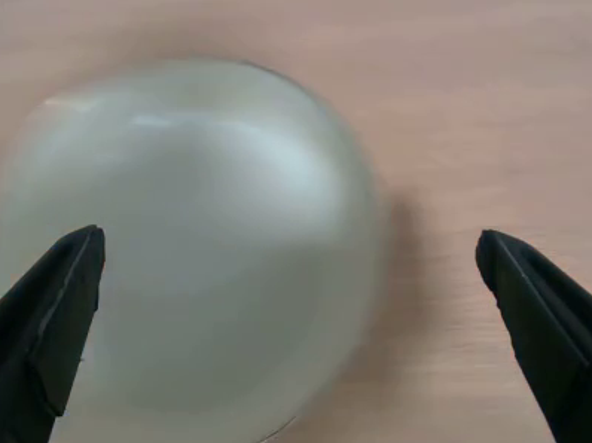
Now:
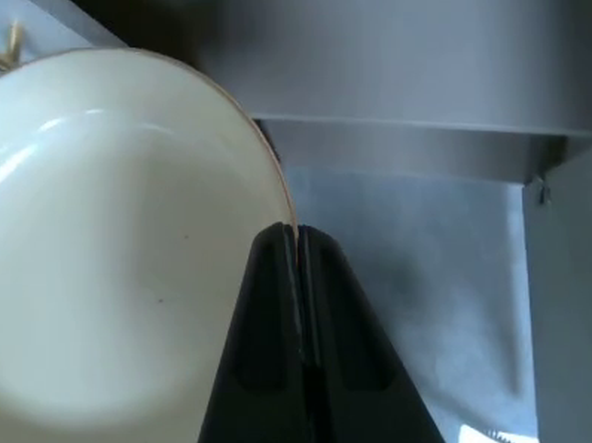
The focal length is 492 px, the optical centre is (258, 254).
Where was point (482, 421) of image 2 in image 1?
out of view
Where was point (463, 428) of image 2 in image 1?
out of view
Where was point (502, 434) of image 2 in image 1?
out of view
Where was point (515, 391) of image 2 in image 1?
out of view
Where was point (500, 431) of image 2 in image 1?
out of view
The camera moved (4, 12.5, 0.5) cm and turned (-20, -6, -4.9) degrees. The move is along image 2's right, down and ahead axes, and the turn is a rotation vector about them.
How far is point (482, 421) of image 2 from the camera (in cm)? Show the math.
Match in image 1: out of view, so can't triangulate
Depth ≈ 82.7 cm
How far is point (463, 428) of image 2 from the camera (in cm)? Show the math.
Match in image 1: out of view, so can't triangulate
Depth ≈ 83.6 cm
